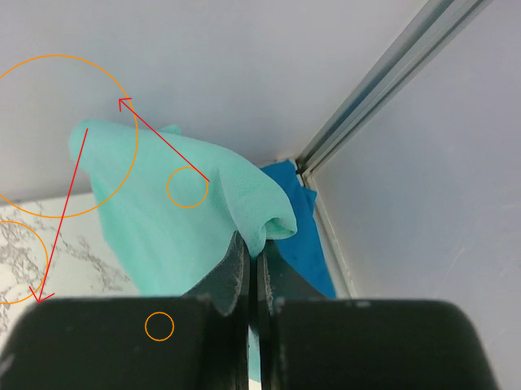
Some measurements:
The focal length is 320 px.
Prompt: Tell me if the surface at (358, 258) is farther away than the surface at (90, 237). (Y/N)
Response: Y.

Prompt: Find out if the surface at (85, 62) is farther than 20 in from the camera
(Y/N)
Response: N.

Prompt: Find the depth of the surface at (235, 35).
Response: 9.4 in.

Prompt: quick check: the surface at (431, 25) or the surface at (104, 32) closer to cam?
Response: The surface at (104, 32).

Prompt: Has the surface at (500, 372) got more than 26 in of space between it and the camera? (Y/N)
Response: N.

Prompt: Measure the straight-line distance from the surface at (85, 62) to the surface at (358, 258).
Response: 15.8 in.

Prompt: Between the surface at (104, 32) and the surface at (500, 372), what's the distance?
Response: 17.2 in.

